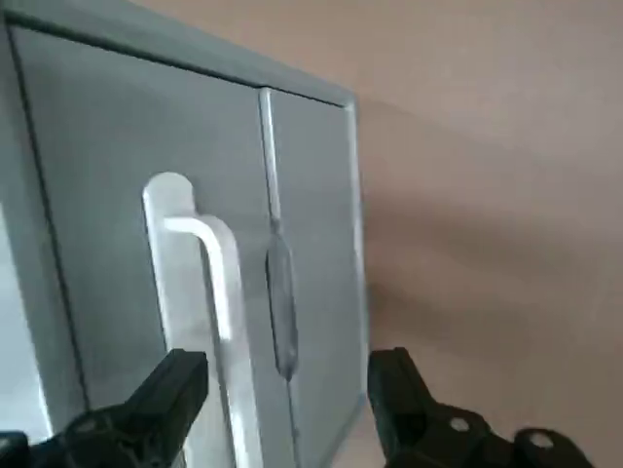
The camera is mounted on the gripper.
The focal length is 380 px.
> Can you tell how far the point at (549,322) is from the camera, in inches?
13.8 in.
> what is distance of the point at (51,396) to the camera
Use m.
0.133 m.
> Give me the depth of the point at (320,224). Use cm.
32.8 cm.
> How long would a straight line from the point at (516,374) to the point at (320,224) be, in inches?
9.8 in.
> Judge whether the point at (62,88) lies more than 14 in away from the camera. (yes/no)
No.
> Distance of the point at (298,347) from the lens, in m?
0.296 m.
